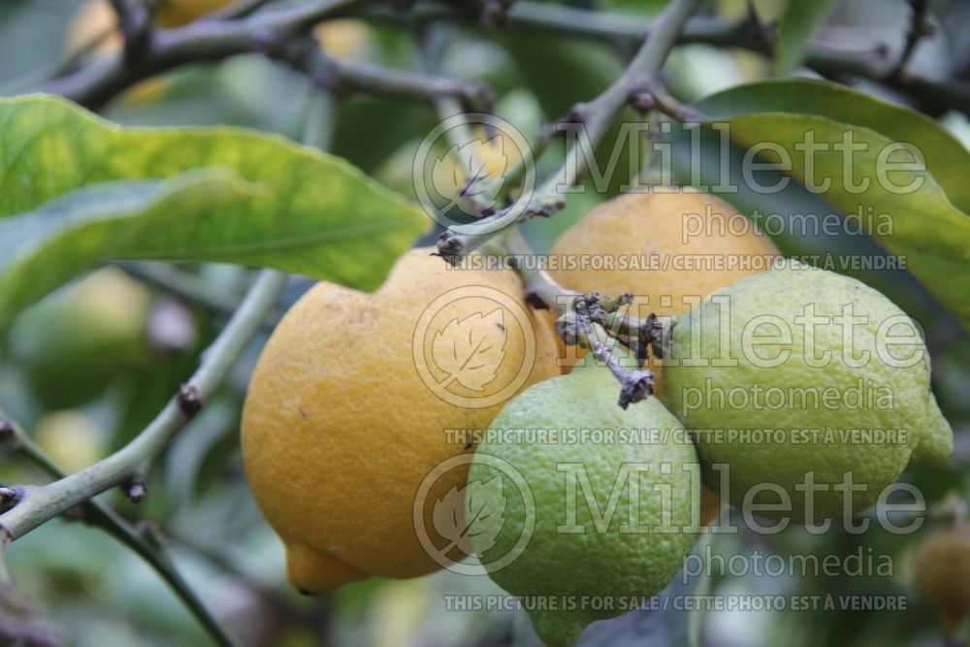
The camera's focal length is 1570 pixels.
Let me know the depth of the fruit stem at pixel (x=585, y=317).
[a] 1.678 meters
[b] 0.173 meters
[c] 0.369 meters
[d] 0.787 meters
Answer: c
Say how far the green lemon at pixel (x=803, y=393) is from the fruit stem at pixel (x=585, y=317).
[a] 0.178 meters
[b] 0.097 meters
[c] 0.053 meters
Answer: c
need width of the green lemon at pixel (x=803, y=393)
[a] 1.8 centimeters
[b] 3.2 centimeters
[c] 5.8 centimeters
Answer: c
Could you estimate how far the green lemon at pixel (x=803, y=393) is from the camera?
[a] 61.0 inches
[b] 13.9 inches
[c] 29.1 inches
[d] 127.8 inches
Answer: b
